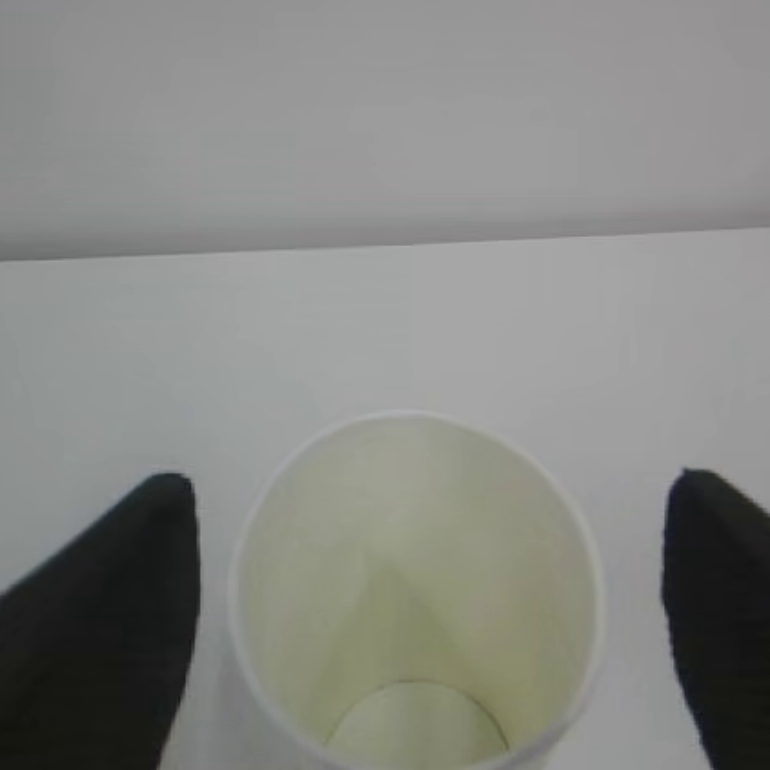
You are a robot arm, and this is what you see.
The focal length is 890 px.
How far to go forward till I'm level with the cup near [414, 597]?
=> 11.7 cm forward.
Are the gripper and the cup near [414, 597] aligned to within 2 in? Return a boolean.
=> False
